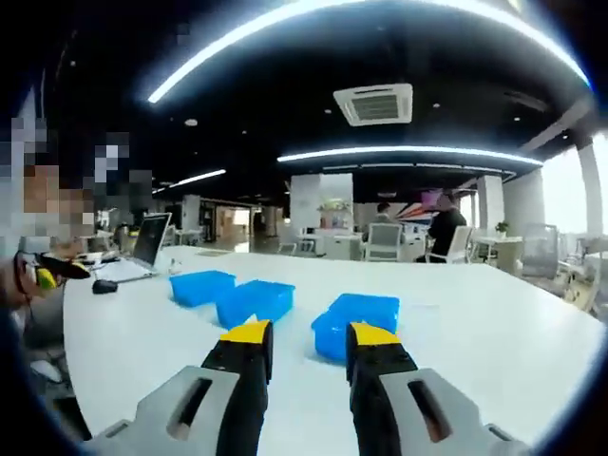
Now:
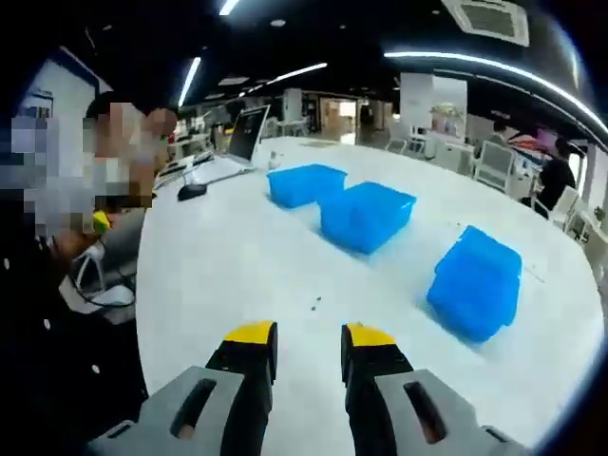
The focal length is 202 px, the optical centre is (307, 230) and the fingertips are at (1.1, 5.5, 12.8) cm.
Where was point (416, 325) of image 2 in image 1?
[312, 371]
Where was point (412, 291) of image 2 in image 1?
[303, 350]
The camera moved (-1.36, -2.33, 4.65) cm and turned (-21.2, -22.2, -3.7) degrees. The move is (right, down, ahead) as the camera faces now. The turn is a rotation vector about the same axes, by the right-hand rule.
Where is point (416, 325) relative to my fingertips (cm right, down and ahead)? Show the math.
In image 1: (312, 371)
Lens distortion: too large to triangulate
Depth ≈ 21.1 cm
Right of the camera ≈ 14.0 cm
Down from the camera ≈ 12.2 cm
From the fingertips = (right, down, depth) - fingertips = (14.0, 12.2, 21.1) - (1.1, 5.5, 12.8) = (12.9, 6.7, 8.3) cm
Between the fingers? no
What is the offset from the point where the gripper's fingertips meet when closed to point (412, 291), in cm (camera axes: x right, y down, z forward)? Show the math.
In image 1: (303, 350)
Lens distortion: too large to triangulate
Depth ≈ 27.0 cm
Right of the camera ≈ 16.2 cm
Down from the camera ≈ 9.3 cm
From the fingertips = (right, down, depth) - fingertips = (16.2, 9.3, 27.0) - (1.1, 5.5, 12.8) = (15.1, 3.8, 14.2) cm
Between the fingers? no
